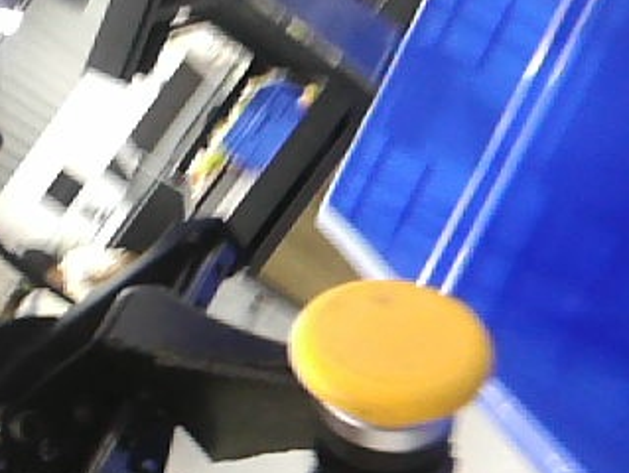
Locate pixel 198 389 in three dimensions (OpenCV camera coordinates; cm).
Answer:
(-2.9, 3.8, 24.5)

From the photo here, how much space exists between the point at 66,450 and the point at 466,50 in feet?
2.719

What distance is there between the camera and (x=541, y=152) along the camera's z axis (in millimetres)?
546

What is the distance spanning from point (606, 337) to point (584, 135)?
0.123 m

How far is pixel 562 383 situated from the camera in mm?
565

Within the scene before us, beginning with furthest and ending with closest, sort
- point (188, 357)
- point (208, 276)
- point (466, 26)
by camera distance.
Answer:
point (466, 26) > point (208, 276) > point (188, 357)

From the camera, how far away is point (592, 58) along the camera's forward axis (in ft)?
1.772

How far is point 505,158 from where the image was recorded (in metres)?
0.591

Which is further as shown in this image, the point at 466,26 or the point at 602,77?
the point at 466,26

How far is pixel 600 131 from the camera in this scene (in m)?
0.548

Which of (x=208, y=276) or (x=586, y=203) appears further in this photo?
(x=586, y=203)

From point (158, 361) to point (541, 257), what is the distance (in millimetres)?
362

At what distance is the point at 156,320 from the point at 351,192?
2.560 ft

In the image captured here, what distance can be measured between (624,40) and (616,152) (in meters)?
0.063

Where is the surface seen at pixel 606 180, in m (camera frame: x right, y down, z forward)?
(0.169, -0.033, 0.553)

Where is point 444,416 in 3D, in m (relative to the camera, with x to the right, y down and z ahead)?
(0.024, 0.033, 0.176)

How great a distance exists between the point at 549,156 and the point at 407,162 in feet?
1.540

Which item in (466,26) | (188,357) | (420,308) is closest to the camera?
(420,308)

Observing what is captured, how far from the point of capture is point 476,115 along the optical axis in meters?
1.012

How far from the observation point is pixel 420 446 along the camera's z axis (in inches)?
7.25

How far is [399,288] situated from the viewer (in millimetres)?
195

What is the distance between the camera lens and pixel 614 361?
22.55 inches

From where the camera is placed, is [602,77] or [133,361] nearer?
[133,361]
